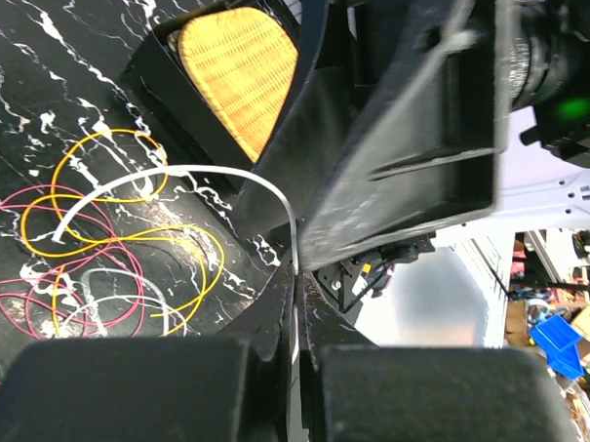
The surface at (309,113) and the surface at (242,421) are 14.1 cm apart.
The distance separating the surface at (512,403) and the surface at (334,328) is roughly 5.6 cm.
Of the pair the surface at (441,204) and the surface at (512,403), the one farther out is the surface at (441,204).
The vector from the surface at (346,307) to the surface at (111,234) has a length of 33.6 cm.
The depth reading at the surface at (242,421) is 3.7 cm.
